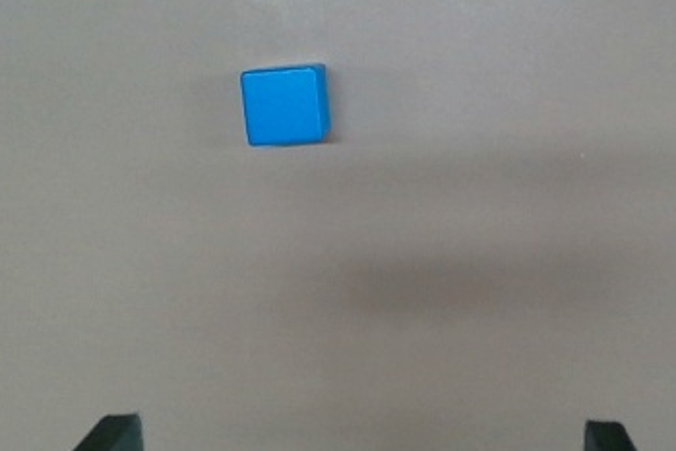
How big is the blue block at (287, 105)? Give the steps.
Real span ≈ 5.5 cm
Edges: (245, 109), (328, 102)
Span in the image = √((328 − 245)² + (109 − 102)²) = 83 px
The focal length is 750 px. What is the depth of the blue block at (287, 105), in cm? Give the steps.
Distance = focal length × real span ÷ span in the image = 750 × 5.5 ÷ 83 = 49.7 cm
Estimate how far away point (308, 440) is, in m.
0.59
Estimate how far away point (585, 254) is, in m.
0.56
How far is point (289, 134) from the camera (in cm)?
49.4
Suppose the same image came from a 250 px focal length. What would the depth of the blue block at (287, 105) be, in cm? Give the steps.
Distance = focal length × real span ÷ span in the image = 250 × 5.5 ÷ 83 = 16.6 cm
